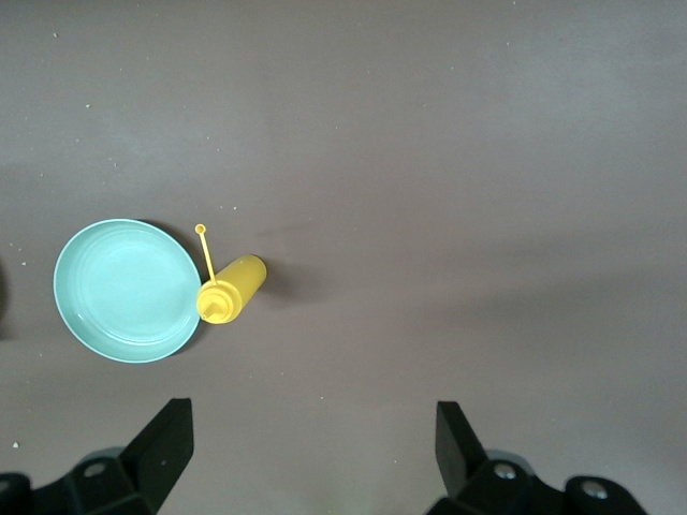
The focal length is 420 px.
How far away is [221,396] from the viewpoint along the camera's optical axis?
60.4cm

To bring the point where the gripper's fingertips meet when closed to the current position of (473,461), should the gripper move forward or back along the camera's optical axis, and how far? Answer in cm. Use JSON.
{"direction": "back", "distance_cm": 5.2}

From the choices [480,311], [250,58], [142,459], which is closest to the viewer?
[142,459]

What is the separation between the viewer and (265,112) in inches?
20.64

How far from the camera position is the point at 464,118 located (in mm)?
523

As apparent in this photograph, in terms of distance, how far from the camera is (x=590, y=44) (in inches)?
19.90

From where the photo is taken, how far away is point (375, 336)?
58.1cm

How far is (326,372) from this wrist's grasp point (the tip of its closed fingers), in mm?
442

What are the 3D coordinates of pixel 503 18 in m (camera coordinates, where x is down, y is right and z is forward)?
(-0.293, 0.192, 0.501)

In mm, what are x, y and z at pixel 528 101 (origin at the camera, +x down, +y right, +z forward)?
(-199, 229, 519)

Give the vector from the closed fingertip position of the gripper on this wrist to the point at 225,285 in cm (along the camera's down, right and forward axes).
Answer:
(-3.2, -11.5, 27.1)

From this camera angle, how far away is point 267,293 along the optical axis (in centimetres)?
57.1

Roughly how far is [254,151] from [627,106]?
0.475 meters

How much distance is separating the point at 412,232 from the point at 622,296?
0.997 ft

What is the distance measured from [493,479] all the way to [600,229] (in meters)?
0.548

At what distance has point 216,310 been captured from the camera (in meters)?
0.417

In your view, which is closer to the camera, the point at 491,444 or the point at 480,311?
the point at 480,311

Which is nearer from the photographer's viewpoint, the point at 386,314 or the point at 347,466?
the point at 386,314

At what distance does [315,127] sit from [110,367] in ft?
1.474

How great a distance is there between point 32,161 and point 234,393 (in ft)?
1.354

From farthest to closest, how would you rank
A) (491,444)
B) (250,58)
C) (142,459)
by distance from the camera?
(491,444), (250,58), (142,459)

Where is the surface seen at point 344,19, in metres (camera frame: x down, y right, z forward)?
(-0.292, -0.003, 0.502)

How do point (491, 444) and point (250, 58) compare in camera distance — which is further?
point (491, 444)

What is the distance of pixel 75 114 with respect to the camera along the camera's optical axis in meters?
0.527

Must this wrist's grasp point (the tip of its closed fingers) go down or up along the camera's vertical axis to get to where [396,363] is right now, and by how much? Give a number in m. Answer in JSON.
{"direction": "down", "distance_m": 0.087}

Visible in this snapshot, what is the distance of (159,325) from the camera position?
576 mm

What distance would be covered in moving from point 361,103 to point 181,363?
17.13 inches
